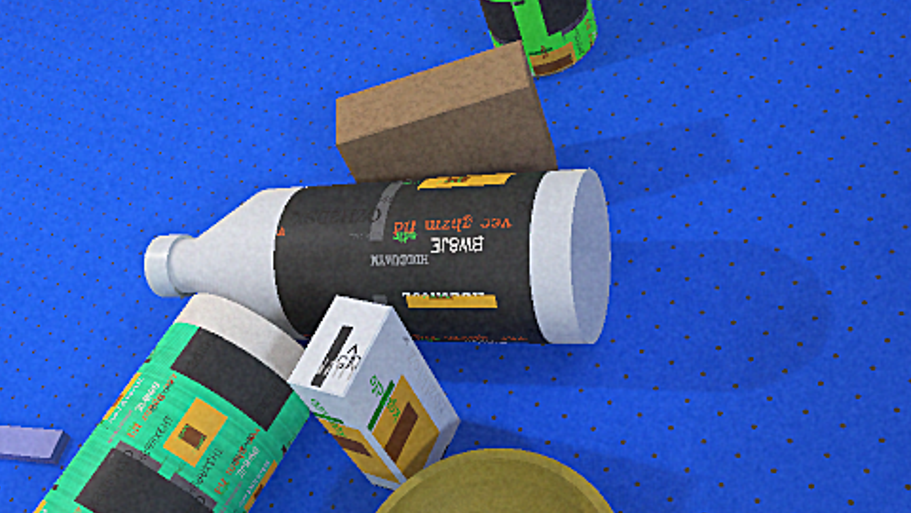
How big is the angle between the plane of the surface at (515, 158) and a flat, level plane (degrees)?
90
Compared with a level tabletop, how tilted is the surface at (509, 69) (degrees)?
0
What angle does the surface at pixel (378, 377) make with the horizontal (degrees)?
90
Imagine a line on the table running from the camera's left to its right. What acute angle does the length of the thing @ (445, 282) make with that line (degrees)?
13
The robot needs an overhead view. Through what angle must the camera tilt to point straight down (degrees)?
43
